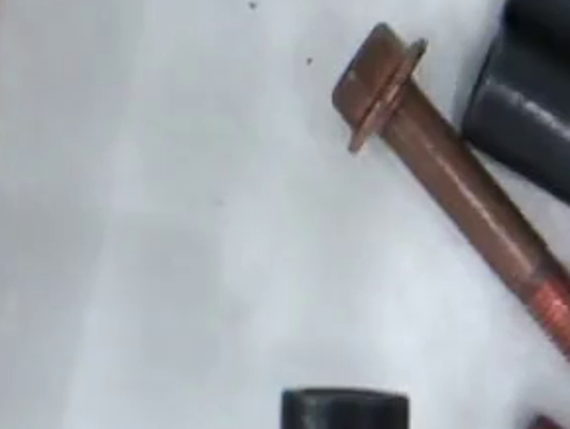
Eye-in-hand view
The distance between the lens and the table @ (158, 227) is 21.1 cm.
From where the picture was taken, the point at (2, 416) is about 21.5 cm away.
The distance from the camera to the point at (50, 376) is 21.4 cm.
